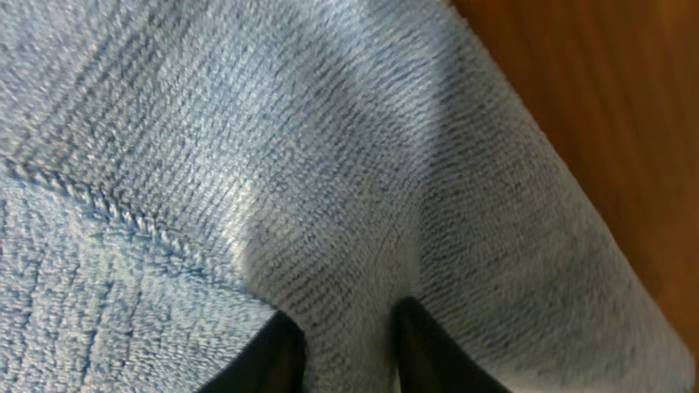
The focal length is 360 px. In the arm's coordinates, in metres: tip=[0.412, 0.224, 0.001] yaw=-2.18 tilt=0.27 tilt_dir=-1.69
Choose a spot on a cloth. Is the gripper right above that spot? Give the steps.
Cloth: pixel (277, 154)
Where the gripper would land: (345, 324)
Offset right in the image ≈ -0.015 m
Offset up in the image ≈ 0.046 m
Image right, in the arm's axes = (cos(yaw), sin(yaw)) = (cos(-2.18), sin(-2.18)) = (-0.572, -0.820)
Image up, in the arm's axes = (-sin(yaw), cos(yaw)) = (0.820, -0.572)
Move = offset right * image right + offset up * image up = -0.015 * (-0.572, -0.820) + 0.046 * (0.820, -0.572) = (0.046, -0.014) m
New position = tip + move = (0.412, 0.224) + (0.046, -0.014) = (0.458, 0.210) m
Length of the move = sqrt(0.046^2 + (-0.014)^2) = 0.048 m
Lined up (within 0.02 m)? 0.048 >= 0.02, so no
